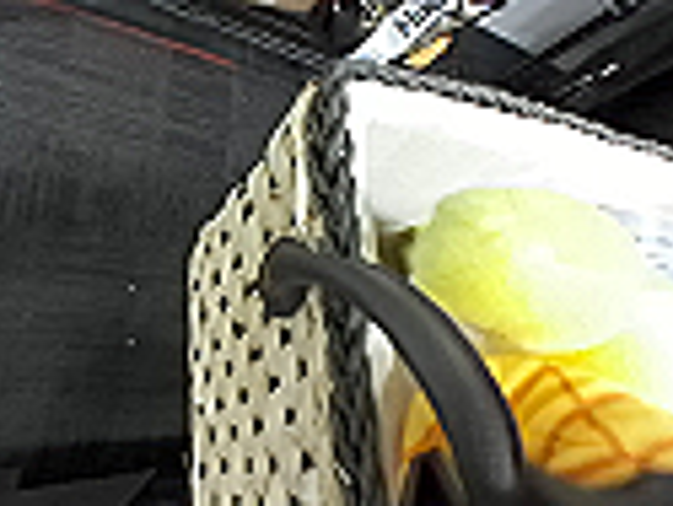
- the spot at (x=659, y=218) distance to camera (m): 0.349
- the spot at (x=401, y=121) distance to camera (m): 0.232
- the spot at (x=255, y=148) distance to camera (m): 1.028
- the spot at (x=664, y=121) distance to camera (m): 0.994
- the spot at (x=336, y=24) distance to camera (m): 0.860
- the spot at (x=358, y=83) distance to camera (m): 0.208
